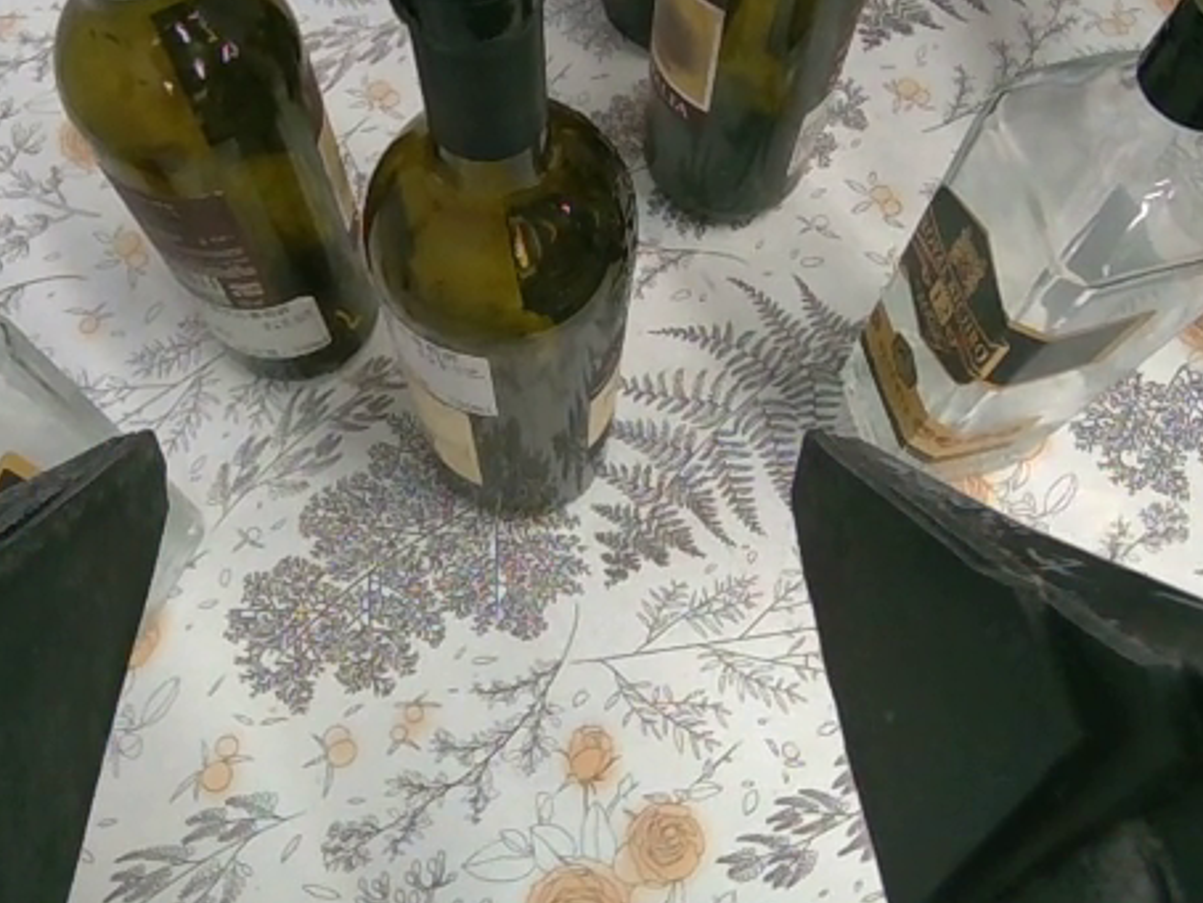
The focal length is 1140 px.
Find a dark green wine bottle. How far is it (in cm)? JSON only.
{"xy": [499, 258], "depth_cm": 28.1}
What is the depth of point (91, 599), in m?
0.125
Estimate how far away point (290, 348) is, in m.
0.452
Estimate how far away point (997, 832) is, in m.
0.092
